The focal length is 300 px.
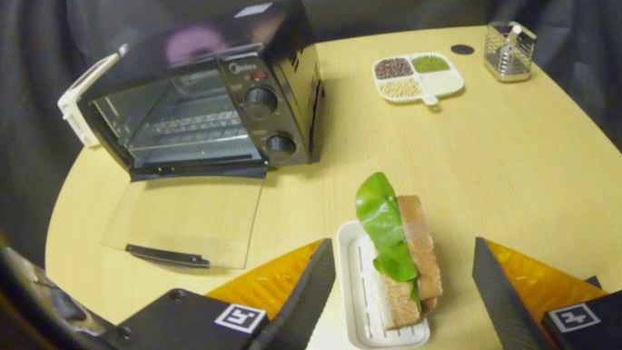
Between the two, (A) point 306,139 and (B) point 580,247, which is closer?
(B) point 580,247

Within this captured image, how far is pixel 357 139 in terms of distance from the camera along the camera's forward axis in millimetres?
429

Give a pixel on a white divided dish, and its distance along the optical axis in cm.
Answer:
(417,76), 48.7 cm

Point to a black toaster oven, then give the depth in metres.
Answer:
(212, 92), 0.549 metres

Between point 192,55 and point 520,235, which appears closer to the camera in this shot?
point 520,235

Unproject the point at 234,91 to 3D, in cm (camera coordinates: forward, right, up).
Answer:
(30.6, -8.7, 9.7)

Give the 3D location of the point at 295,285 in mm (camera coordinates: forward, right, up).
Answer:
(111, -9, -50)

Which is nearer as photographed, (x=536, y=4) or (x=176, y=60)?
(x=176, y=60)

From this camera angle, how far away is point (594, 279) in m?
0.174

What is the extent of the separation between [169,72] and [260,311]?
0.311 m

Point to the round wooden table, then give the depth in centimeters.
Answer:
(533, 169), 29.5 centimeters

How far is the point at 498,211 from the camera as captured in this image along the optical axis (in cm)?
27.7

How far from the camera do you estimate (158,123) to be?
1.659ft

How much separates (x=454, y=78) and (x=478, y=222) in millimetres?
323

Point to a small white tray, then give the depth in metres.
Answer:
(362,296), 0.256 metres

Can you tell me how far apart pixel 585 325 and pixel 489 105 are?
0.455 metres

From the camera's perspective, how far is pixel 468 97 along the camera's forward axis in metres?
0.431

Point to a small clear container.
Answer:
[509, 53]

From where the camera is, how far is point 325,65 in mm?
612

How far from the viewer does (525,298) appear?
0.075 metres

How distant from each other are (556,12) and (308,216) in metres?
0.919

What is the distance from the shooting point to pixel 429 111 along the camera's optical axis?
0.432 metres
